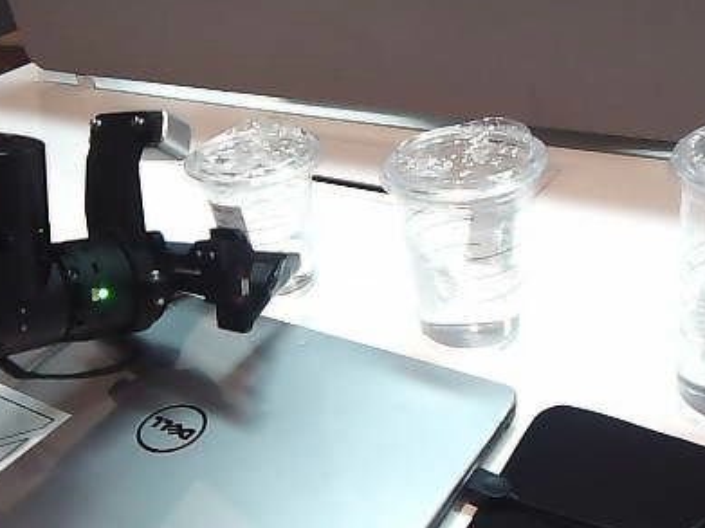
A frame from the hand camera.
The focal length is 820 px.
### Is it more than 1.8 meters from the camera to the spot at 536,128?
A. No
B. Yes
A. No

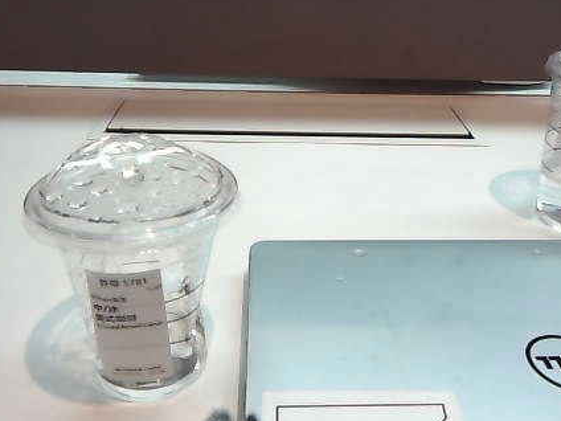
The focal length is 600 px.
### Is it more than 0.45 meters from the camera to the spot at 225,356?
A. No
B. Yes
A. No

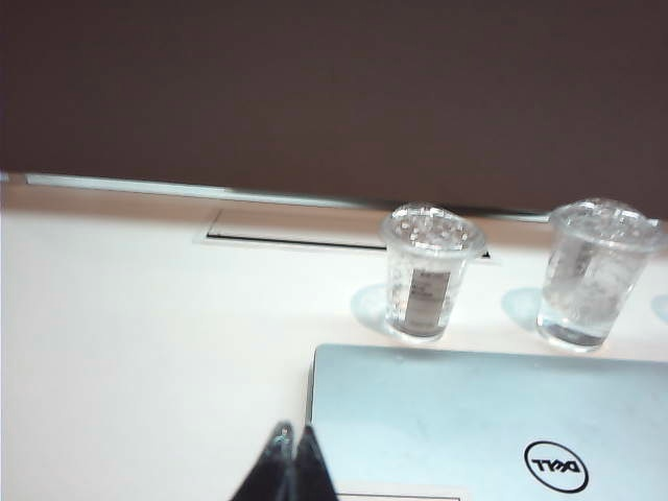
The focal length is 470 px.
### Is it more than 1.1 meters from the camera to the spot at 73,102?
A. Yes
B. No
B. No

